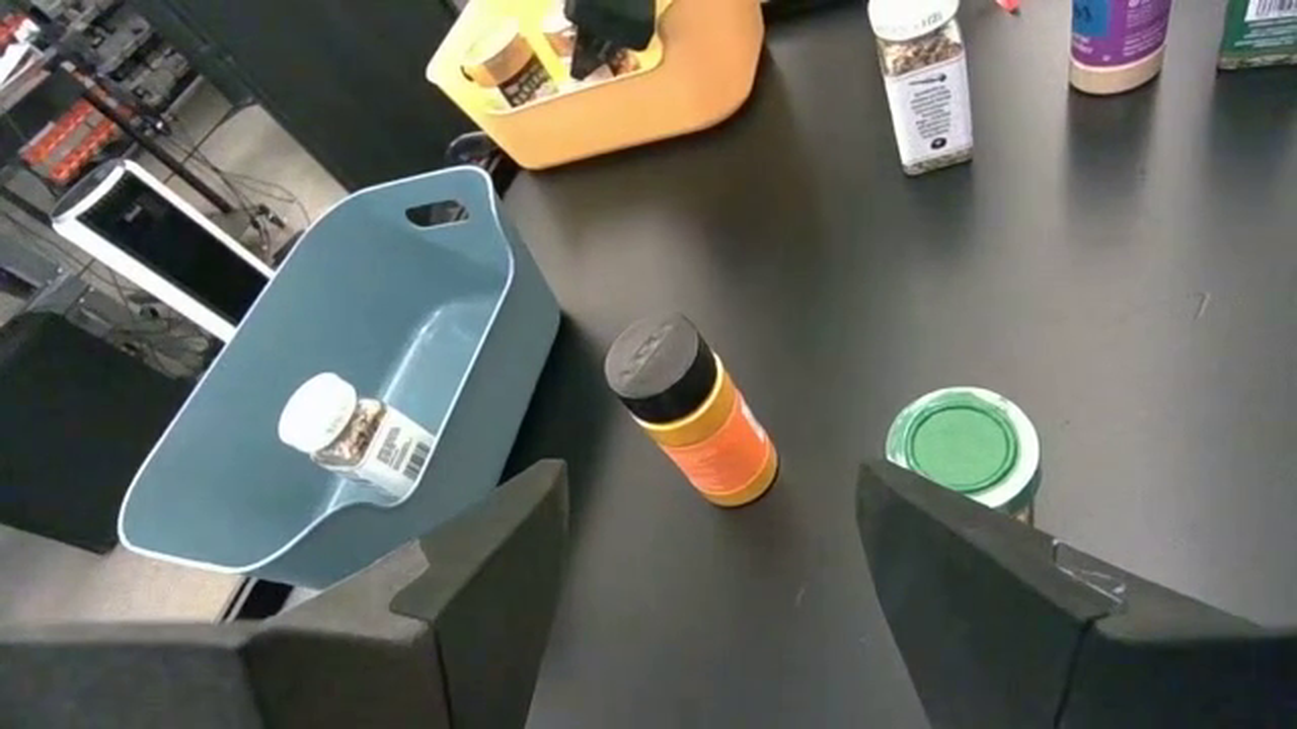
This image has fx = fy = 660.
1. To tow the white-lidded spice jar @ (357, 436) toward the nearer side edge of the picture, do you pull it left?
yes
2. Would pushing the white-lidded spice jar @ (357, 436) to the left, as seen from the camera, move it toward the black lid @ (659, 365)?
no
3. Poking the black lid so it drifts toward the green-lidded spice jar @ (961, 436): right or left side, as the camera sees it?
left
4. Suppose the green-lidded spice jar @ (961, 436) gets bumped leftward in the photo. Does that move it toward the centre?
yes
